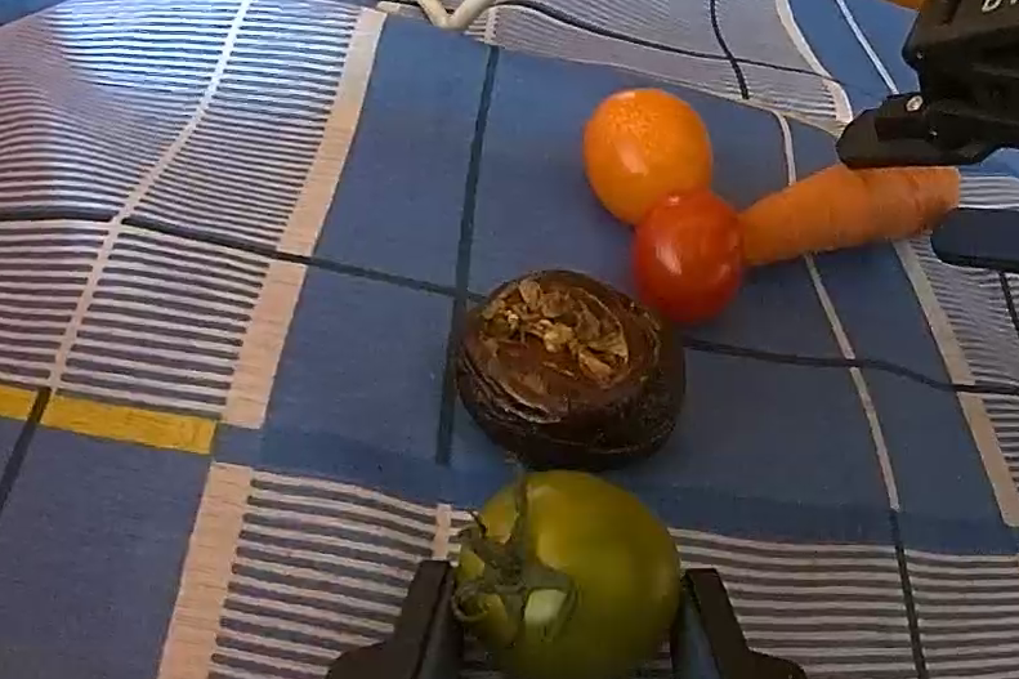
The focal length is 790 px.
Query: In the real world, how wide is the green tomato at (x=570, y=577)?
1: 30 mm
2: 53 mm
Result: 1
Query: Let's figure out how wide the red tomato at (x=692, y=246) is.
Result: 25 mm
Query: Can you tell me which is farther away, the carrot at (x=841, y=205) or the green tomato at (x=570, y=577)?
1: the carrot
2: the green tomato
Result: 1
